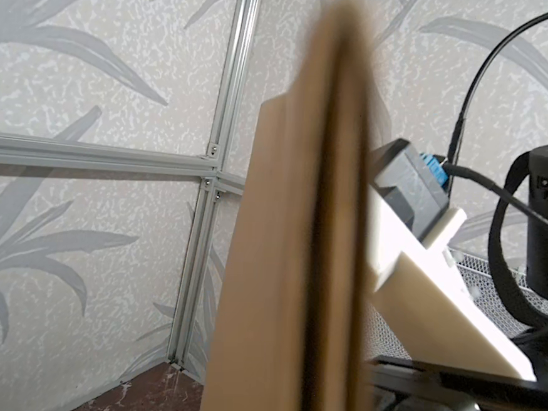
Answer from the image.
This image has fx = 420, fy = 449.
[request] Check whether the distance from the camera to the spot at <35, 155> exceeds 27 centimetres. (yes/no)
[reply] Yes.
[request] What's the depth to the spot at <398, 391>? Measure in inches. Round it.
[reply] I'd estimate 6 inches.
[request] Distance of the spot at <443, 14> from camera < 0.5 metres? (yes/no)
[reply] No.
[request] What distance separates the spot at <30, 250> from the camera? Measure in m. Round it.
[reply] The spot at <30, 250> sits about 0.59 metres away.
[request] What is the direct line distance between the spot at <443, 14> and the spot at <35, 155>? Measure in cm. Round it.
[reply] ~63 centimetres
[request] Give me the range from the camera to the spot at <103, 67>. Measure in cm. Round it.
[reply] It's 61 centimetres away.
